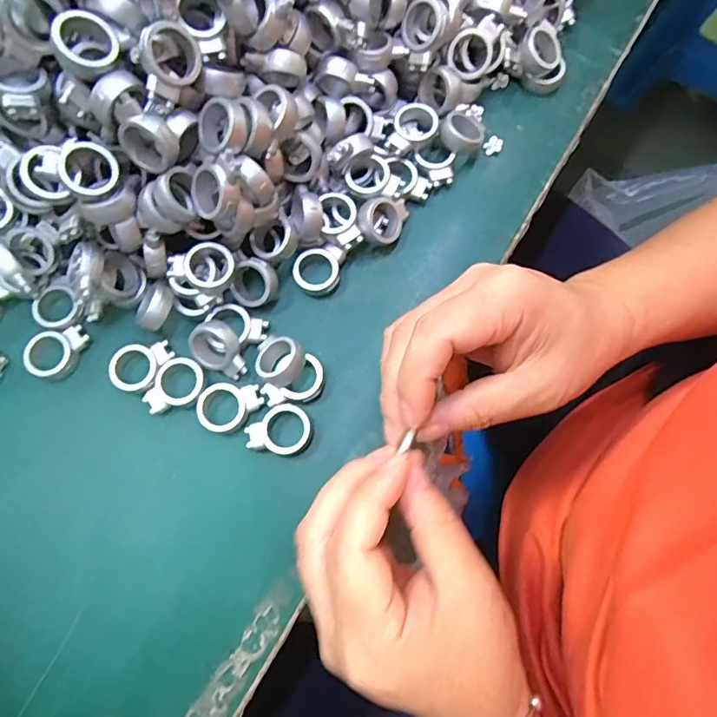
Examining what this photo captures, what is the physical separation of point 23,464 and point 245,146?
0.202 meters

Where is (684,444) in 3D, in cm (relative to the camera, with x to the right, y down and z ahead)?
(14.6, 3.9, 22.3)

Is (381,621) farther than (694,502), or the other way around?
(694,502)

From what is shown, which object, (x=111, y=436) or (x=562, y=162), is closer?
(x=111, y=436)

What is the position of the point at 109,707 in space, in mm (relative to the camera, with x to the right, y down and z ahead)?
(-119, 167, 238)

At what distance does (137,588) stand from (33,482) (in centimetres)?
7.9

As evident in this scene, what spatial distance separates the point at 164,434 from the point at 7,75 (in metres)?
0.186

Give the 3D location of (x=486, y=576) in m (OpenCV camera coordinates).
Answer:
(0.050, 0.086, 0.196)

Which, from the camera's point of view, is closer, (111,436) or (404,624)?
(404,624)

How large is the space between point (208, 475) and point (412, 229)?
0.597 feet

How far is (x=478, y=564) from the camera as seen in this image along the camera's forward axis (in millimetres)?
196

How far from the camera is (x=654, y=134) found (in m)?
1.066

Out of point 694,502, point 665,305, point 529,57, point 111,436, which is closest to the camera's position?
point 694,502

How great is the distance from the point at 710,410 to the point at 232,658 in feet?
0.831

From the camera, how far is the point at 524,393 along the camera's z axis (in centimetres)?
21.1

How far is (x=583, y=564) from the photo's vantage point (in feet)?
0.829

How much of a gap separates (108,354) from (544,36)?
0.320 m

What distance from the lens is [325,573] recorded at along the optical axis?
7.23 inches

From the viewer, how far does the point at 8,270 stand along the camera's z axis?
263 mm

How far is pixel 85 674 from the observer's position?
0.798ft

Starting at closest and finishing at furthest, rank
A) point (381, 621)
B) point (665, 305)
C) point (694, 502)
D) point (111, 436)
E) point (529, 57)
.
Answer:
point (381, 621) → point (694, 502) → point (665, 305) → point (111, 436) → point (529, 57)

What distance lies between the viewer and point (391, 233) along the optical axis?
0.288 metres

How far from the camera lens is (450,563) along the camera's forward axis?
0.622 ft
